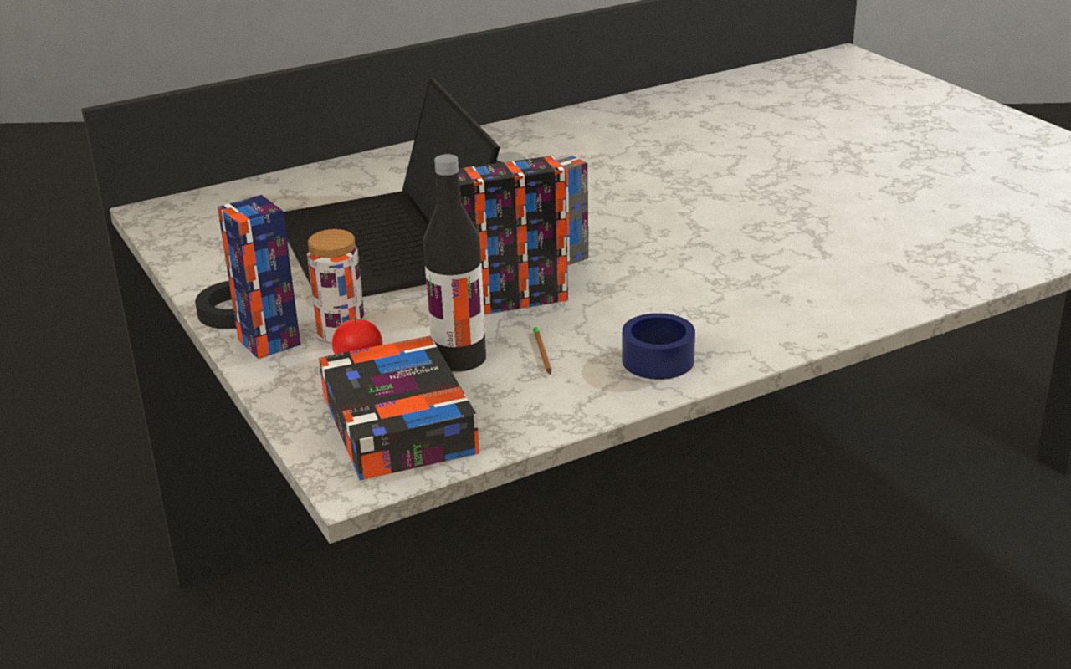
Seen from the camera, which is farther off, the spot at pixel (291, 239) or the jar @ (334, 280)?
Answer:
The spot at pixel (291, 239).
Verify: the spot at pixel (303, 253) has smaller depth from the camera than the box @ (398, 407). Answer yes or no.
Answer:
No.
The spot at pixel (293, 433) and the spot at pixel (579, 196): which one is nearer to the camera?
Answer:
The spot at pixel (293, 433).
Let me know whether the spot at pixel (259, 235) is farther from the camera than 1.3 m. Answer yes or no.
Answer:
Yes.
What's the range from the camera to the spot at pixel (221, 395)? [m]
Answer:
2.70 m.
